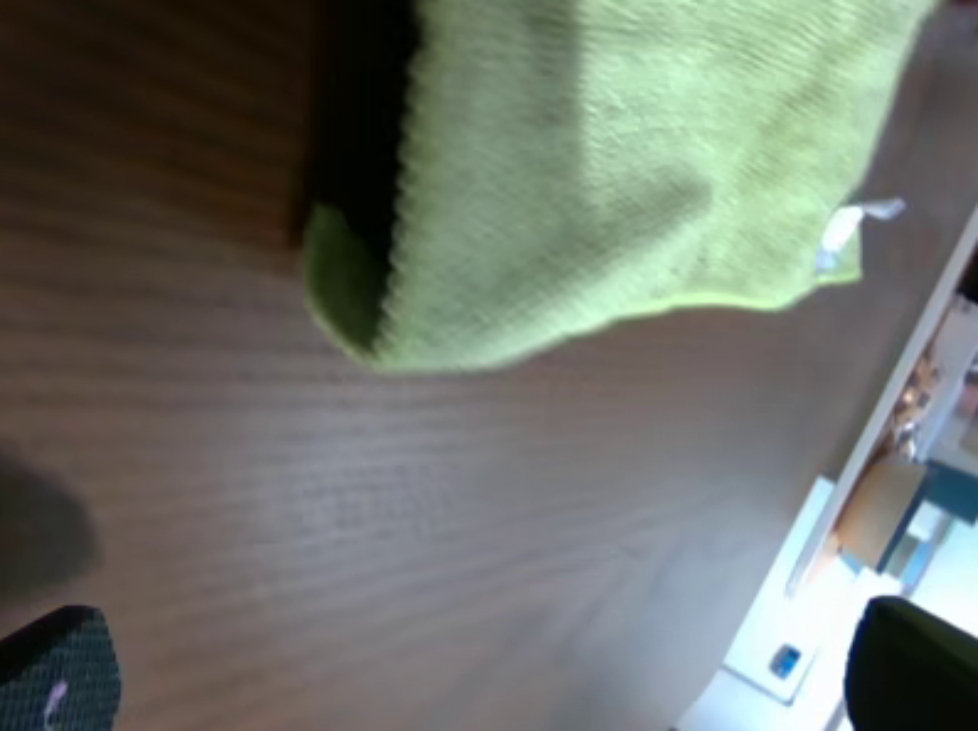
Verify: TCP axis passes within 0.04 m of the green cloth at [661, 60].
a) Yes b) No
b) No
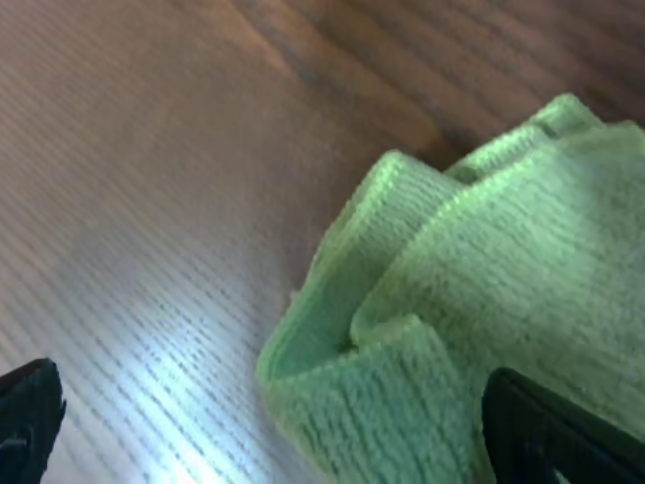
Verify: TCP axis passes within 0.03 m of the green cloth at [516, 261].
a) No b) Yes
a) No
